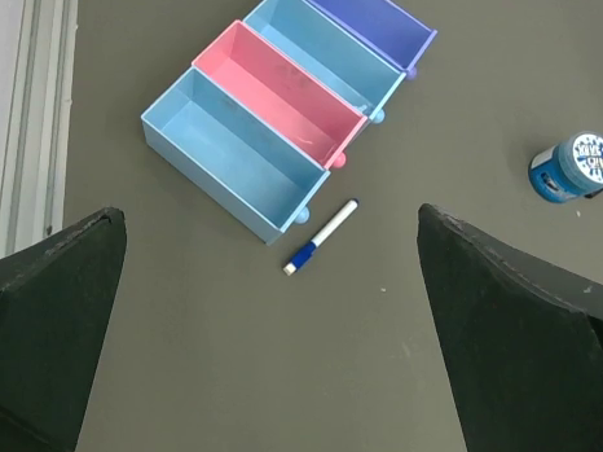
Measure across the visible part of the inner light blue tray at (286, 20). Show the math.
Actual span ≈ 17.4 cm
Edges: (262, 4), (388, 97)
Apparent span = √((388 - 262)² + (97 - 4)²) = 157 px
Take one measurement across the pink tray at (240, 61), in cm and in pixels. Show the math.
Actual span ≈ 17.8 cm
Edges: (213, 42), (347, 144)
Apparent span = √((347 - 213)² + (144 - 42)²) = 168 px
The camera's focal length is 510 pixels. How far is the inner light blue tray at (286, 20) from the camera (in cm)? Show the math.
Depth = focal length × actual span / apparent span = 510 × 17.4 / 157 = 56.5 cm
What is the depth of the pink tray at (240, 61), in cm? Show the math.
Depth = focal length × actual span / apparent span = 510 × 17.8 / 168 = 54.0 cm
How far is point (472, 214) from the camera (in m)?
0.573
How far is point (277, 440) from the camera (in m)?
0.446
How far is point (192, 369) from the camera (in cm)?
45.5
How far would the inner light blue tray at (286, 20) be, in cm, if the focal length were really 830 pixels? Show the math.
Depth = focal length × actual span / apparent span = 830 × 17.4 / 157 = 92.0 cm
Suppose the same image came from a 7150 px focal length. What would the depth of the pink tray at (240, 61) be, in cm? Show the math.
Depth = focal length × actual span / apparent span = 7150 × 17.8 / 168 = 757.6 cm
